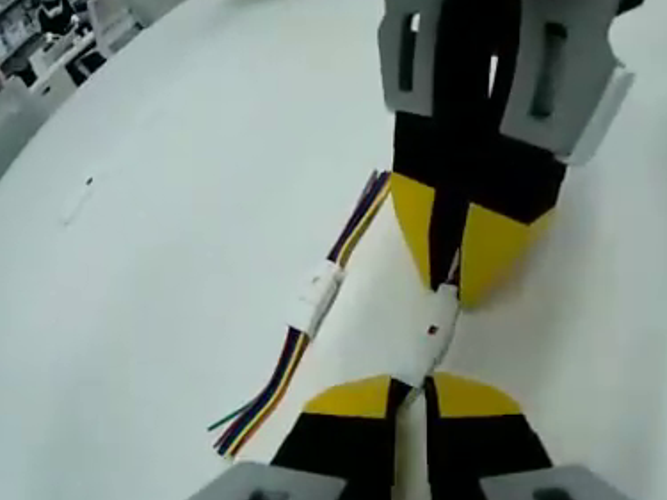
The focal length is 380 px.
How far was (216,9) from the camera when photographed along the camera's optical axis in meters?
0.637

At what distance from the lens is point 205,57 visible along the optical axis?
0.434m

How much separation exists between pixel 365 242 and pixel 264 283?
5.4 cm

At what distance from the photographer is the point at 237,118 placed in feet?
0.956

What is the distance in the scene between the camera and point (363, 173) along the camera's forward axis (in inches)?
8.01

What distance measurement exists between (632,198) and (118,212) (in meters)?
0.353

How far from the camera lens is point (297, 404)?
0.471 ft

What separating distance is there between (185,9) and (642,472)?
1126 mm

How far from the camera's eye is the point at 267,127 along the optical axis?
26.5 centimetres

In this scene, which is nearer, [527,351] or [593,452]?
[593,452]

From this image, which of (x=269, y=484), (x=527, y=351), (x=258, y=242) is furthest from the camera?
(x=258, y=242)

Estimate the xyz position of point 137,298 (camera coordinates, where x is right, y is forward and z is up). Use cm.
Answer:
(-12.4, 21.2, -3.3)

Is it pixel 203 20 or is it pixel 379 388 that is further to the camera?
pixel 203 20

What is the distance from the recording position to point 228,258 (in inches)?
7.93

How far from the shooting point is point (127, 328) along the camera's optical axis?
0.201 meters

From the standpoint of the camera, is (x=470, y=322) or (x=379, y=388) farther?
(x=470, y=322)

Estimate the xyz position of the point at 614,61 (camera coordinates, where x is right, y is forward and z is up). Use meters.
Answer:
(0.062, 0.059, 0.042)

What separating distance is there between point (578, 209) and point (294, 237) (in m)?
0.141

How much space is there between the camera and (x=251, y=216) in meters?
0.214

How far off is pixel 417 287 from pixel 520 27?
0.109 metres

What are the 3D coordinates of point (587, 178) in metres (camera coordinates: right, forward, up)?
(0.123, 0.150, 0.033)

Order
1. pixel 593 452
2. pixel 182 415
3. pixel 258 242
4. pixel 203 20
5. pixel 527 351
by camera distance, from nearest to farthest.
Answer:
pixel 593 452
pixel 527 351
pixel 182 415
pixel 258 242
pixel 203 20

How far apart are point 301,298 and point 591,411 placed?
0.122 m
